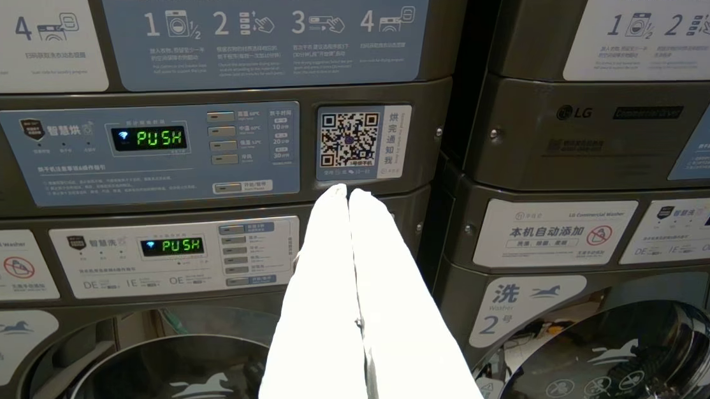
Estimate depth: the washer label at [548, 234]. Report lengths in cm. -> 54.8cm.
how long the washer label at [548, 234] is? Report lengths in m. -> 0.193m.
